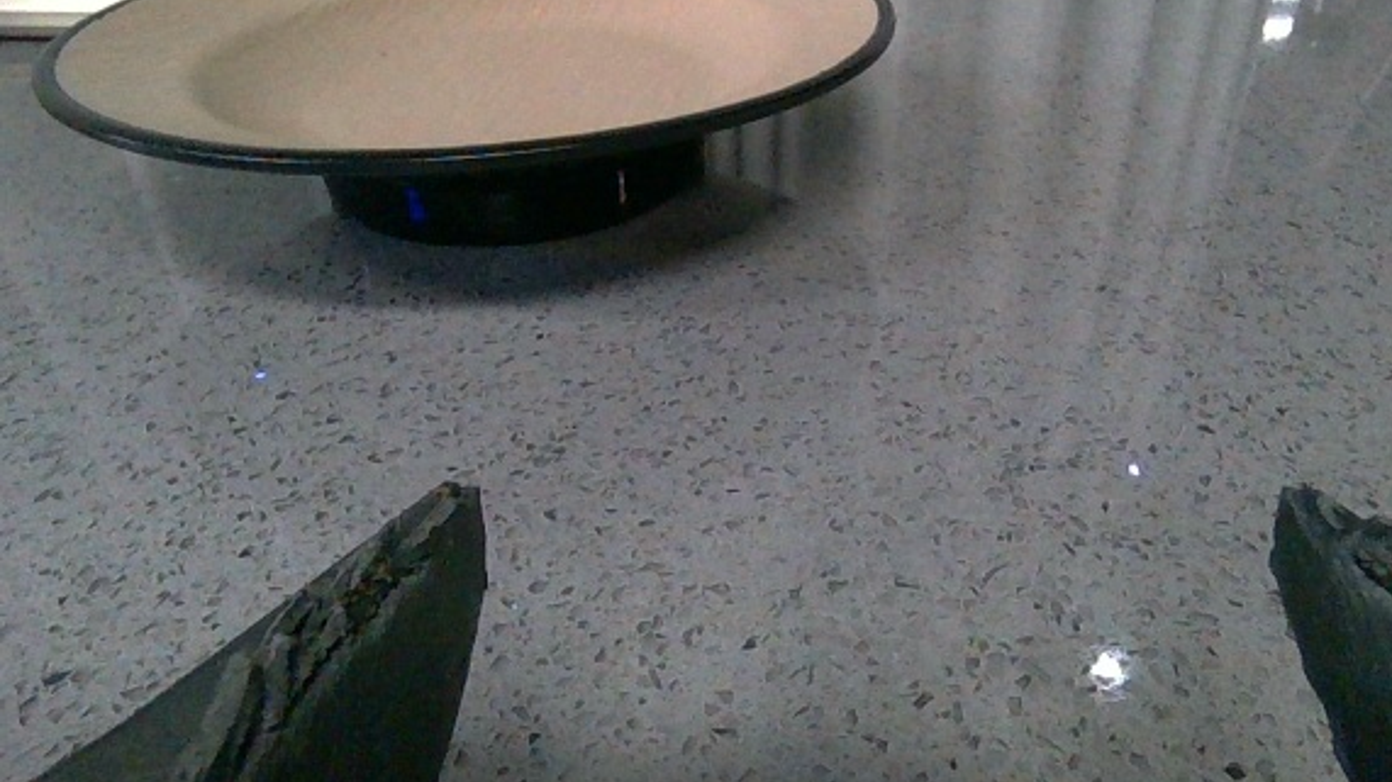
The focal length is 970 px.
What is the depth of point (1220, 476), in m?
0.182
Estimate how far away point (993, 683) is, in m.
0.142
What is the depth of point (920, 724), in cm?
13.6
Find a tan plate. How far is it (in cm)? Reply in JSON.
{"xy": [513, 47], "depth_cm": 33.9}
